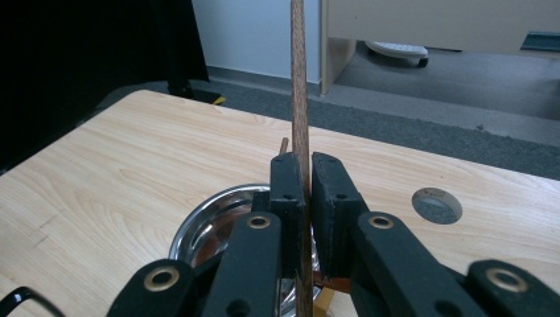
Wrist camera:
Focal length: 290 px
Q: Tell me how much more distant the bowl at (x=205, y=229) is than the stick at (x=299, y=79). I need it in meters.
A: 0.139
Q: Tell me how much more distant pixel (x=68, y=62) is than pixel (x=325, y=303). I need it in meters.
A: 0.964
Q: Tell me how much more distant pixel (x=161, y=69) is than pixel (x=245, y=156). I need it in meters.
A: 1.137
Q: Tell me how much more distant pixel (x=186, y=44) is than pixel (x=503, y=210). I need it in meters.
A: 1.159
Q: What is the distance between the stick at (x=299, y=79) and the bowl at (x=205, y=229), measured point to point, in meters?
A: 0.189
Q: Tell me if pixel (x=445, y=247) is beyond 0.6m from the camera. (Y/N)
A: N.
